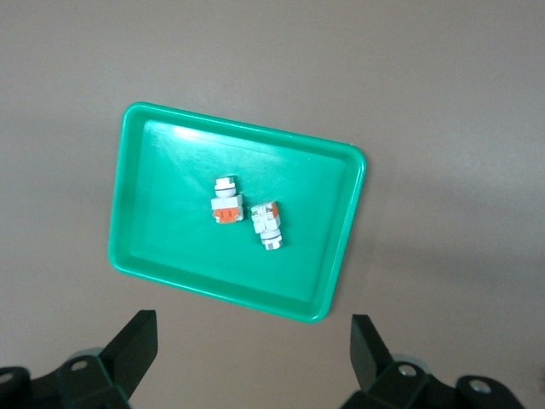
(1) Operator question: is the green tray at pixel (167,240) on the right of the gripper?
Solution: no
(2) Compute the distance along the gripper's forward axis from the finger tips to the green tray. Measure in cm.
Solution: Around 33.9 cm forward.
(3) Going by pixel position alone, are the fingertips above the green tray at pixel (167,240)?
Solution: No.
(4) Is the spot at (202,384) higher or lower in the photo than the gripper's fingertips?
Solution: The spot at (202,384) is lower in the photo.
